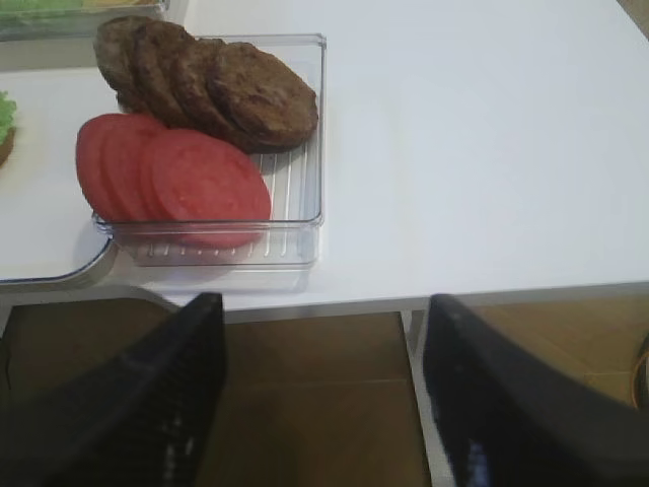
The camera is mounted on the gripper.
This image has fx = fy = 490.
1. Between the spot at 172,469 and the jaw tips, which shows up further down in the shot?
The spot at 172,469
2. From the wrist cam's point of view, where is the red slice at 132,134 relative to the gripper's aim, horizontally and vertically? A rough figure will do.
Left 121 millimetres, then up 8 millimetres
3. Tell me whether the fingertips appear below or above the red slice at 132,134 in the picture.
Below
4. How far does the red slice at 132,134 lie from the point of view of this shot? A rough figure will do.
312 millimetres
